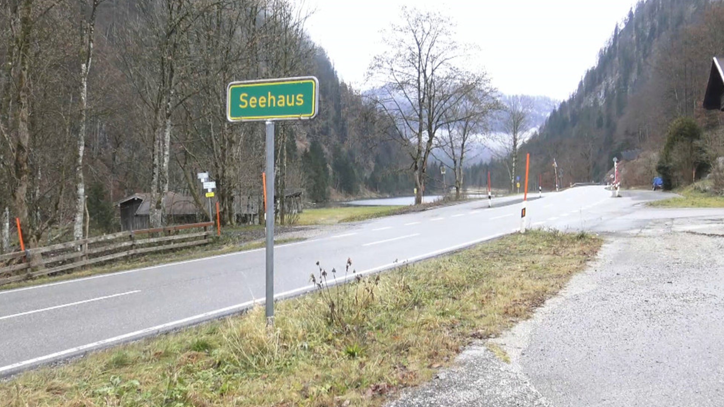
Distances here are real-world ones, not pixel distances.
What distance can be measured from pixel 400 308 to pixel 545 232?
857cm

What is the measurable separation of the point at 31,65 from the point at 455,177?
111 ft

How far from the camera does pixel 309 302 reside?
591 centimetres

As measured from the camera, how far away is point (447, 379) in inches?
145

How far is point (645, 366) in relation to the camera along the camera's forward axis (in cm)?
392

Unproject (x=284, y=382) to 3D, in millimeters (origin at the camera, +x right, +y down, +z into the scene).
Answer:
(-616, 1437, 3566)

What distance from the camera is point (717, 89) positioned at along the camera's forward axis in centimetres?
3253

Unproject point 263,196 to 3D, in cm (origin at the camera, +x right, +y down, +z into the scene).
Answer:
(-513, -39, 2332)

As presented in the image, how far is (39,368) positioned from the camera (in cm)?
471

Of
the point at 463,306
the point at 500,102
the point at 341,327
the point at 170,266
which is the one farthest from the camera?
the point at 500,102

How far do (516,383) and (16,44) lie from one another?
16172 millimetres

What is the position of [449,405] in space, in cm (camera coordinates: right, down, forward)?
(64, 147, 325)

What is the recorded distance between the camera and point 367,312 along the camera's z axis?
5.40 m

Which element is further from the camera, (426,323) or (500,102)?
(500,102)

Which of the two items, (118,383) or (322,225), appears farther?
(322,225)

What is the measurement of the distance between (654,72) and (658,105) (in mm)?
9334

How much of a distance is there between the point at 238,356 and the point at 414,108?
29.4m

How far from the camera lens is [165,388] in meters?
3.51

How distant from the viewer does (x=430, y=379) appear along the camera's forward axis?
3671 mm

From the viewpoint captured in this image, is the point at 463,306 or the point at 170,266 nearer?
the point at 463,306

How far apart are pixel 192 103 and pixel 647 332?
22.7 m

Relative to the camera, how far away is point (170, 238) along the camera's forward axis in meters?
15.5

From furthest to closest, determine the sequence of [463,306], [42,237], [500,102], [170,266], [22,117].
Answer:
[500,102]
[42,237]
[22,117]
[170,266]
[463,306]
